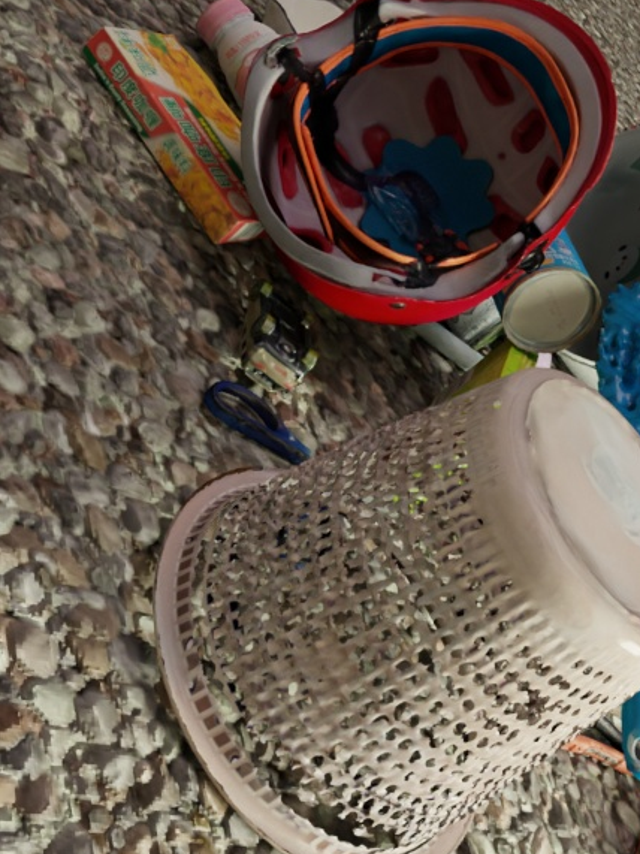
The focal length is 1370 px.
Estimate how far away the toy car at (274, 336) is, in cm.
83.5
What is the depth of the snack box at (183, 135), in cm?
90.6
